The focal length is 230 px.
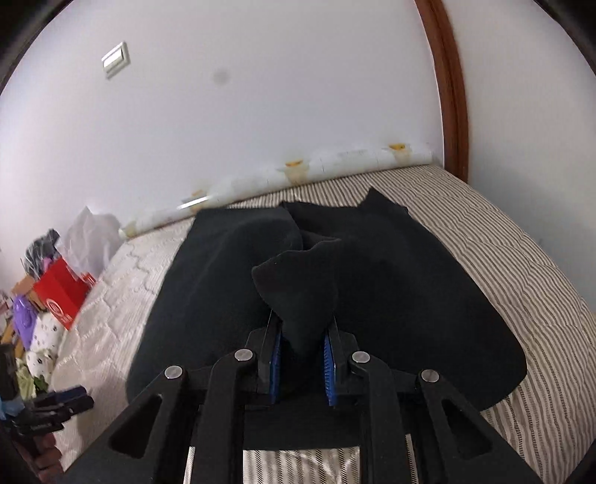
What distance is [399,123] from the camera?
445 mm

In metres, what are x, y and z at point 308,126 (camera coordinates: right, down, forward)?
(0.015, -0.277, 0.451)

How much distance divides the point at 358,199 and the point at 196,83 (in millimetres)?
439

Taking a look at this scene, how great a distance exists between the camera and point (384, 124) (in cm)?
44.8

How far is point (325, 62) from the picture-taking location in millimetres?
364

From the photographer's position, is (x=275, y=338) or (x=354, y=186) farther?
(x=354, y=186)

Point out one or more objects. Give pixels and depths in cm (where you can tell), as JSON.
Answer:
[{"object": "white wall", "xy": [261, 92], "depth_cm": 40.1}, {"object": "black garment", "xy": [391, 290]}]

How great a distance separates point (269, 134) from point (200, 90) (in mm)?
200

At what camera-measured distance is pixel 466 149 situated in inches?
16.75

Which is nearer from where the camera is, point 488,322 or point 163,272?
point 488,322

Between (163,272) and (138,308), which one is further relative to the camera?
(163,272)

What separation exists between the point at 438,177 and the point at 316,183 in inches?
10.49

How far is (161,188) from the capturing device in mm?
507

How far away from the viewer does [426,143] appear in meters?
0.457

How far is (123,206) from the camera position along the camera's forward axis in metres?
0.523

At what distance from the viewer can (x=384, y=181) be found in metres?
0.425

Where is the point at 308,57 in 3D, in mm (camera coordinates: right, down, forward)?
(14, -416, 356)

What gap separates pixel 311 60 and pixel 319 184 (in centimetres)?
28.9
